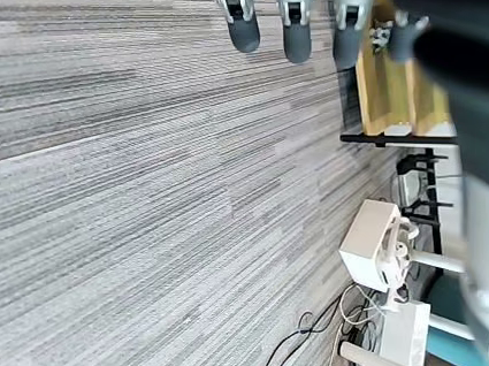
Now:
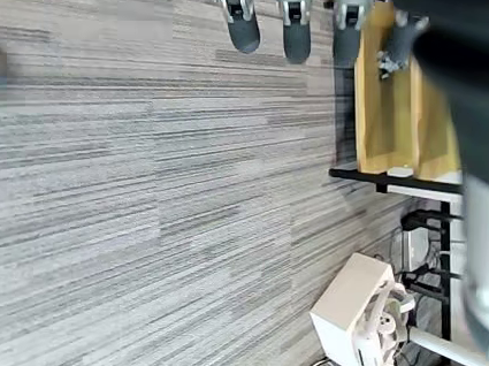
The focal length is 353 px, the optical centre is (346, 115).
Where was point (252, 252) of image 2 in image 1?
[294, 212]
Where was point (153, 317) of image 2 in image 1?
[238, 270]
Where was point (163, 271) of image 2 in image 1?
[239, 236]
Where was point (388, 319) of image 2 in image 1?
[401, 245]
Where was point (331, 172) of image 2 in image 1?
[342, 137]
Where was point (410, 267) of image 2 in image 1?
[407, 203]
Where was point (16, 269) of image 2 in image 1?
[148, 252]
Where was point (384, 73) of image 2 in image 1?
[377, 47]
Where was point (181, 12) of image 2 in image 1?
[218, 28]
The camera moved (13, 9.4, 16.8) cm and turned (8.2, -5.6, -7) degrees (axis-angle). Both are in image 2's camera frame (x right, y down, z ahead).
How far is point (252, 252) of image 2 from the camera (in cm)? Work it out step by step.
Same point in image 1: (294, 212)
Lens distortion: small
Without the rotation = (294, 212) rotated by (-8.2, 5.6, 7) degrees = (312, 262)
Disparity in x = 312 - 252 = 60 px
Pixels from centre = 312 - 346 = -34 px
Depth = (focal length * move right - pixels from centre * move ahead) / disparity = (353 * 13 - (-34) * 16.8) / 60 = (4589 - (-571.2)) / 60 = 5160.2 / 60 = 86.0 cm
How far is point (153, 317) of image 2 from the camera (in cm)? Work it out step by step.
Same point in image 1: (238, 270)
Lens distortion: small
Without the rotation = (238, 270) rotated by (-8.2, 5.6, 7) degrees = (246, 316)
Disparity in x = 246 - 153 = 93 px
Pixels from centre = 246 - 346 = -100 px
Depth = (focal length * move right - pixels from centre * move ahead) / disparity = (353 * 13 - (-100) * 16.8) / 93 = (4589 - (-1680)) / 93 = 6269 / 93 = 67.4 cm
